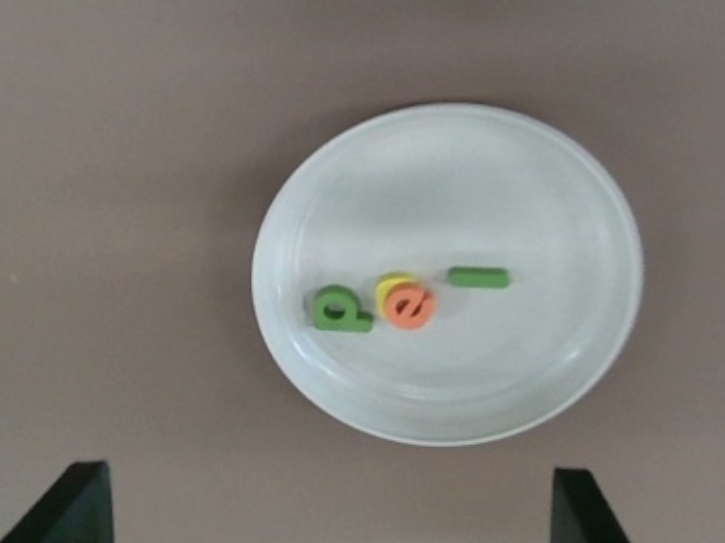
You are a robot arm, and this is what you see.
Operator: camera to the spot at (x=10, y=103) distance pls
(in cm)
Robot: Approx. 38.0 cm.
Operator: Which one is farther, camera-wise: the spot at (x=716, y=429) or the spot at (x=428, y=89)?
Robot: The spot at (x=716, y=429).
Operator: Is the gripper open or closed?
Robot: The gripper is open.
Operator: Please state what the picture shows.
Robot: The picture shows a pale plate holding a few small, colourful letter-like pieces, viewed from above with two dark gripper fingers at the bottom edge.
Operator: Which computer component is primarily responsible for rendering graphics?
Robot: The graphics processing unit (GPU)
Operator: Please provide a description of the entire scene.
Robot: A pale, round plate rests on a plain brownish surface. On it lie several small, colourful pieces: a green one and an orange one shaped like letters, a yellow one partly covered by the orange one, and a green bar-shaped one. Two dark gripper fingers are visible at the lower edge of the view.
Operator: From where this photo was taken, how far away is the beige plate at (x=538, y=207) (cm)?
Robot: Approx. 38.2 cm.
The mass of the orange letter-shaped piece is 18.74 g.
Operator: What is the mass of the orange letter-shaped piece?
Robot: 18.74 g
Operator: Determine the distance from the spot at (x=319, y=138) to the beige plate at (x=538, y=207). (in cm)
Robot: Approx. 11.8 cm.
